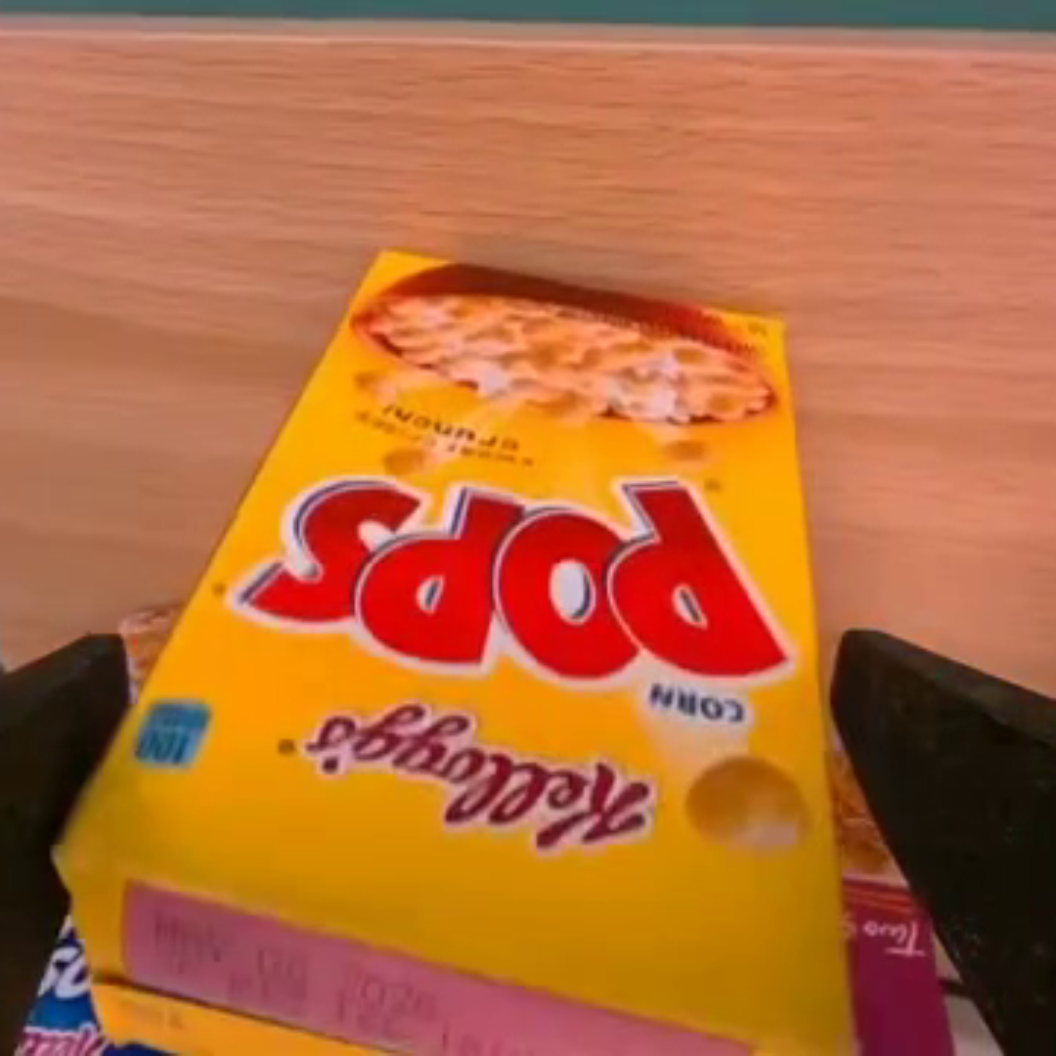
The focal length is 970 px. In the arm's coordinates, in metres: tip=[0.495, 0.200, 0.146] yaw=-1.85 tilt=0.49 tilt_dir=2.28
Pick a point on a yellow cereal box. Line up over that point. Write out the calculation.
Yellow cereal box: at (450, 837)
Going straight down, the gripper lands at: (579, 442)
Gap right in the image ≈ -0.001 m
Gap up in the image ≈ 0.009 m (measured parallel to the ground, though from here the point appears below the landing spot)
Image right, in the arm's axes = (cos(yaw), sin(yaw)) = (cos(-1.85), sin(-1.85)) = (-0.276, -0.961)
Image up, in the arm's axes = (-sin(yaw), cos(yaw)) = (0.961, -0.276)
Move = gap right × image right + gap up × image up = -0.001 × (-0.276, -0.961) + 0.009 × (0.961, -0.276) = (0.009, -0.002) m
Goal = tip + move = (0.495, 0.200) + (0.009, -0.002) = (0.504, 0.198) m
Length of the move = √(0.009² + (-0.002)²) = 0.009 m
Lined up before moving (within 0.02 m)? 0.009 < 0.02, so yes
